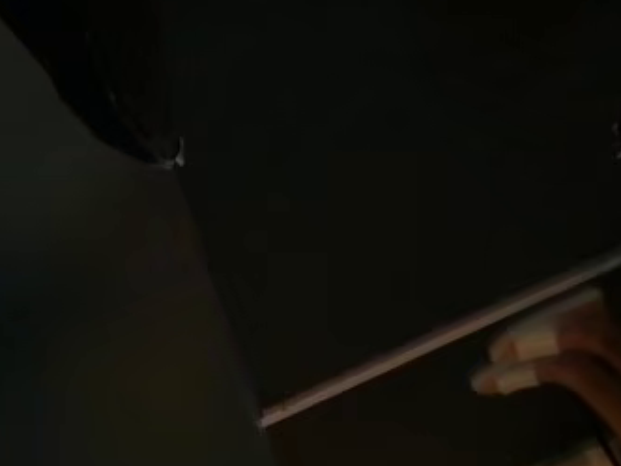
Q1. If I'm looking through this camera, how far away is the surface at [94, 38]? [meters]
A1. Looks like 0.077 meters.

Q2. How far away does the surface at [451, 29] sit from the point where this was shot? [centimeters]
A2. 91.2 centimeters.

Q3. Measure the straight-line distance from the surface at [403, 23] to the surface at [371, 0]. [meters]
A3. Around 0.049 meters.

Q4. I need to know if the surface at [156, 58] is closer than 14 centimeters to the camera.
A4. yes

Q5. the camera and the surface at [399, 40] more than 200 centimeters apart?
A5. no

